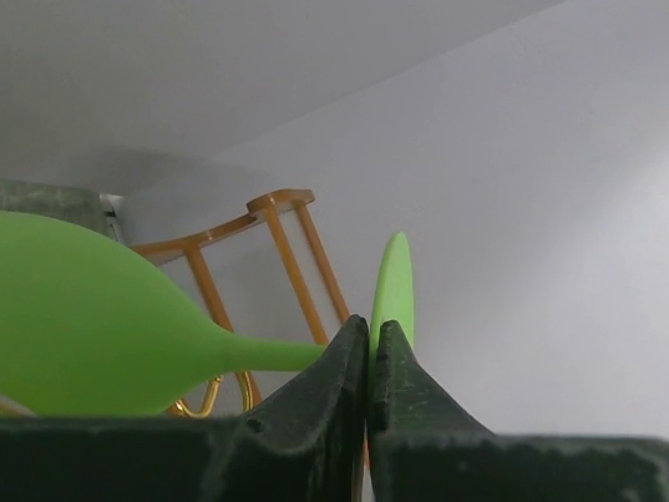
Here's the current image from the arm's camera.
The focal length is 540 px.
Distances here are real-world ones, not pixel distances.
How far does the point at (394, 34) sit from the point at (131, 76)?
approximately 0.267 m
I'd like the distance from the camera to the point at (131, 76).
approximately 0.505 m
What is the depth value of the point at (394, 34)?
approximately 0.580 m
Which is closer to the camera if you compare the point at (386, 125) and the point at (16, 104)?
the point at (16, 104)
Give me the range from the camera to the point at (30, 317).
approximately 0.147 m
